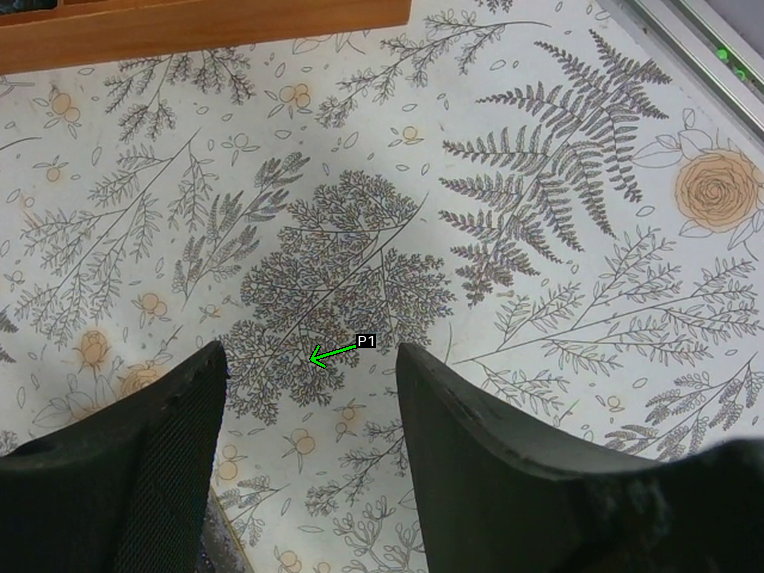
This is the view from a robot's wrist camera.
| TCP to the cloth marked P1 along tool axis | 8 cm |
